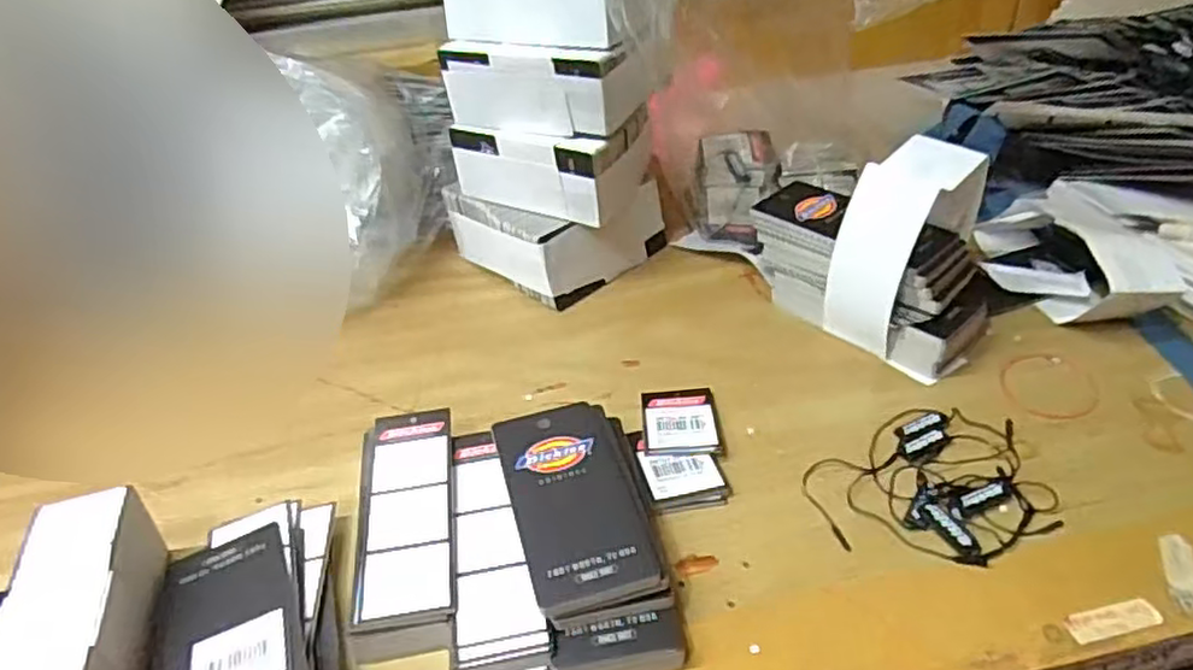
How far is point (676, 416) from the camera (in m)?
0.409
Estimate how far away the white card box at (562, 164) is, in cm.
52.3
